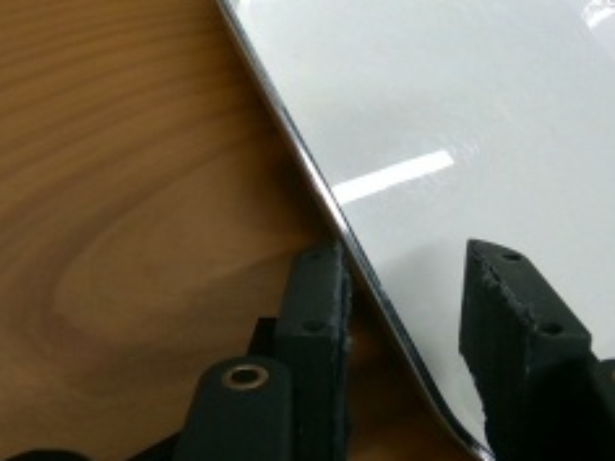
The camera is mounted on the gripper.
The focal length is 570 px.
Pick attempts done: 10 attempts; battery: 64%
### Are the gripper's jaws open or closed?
Open, with a gap between them

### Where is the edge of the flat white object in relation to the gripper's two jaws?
The edge of the flat white object runs between the two jaws.

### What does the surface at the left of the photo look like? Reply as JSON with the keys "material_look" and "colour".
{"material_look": "wood grain", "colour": "brown"}

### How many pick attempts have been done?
10 attempts have been done.

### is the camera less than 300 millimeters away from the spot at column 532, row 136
Yes.

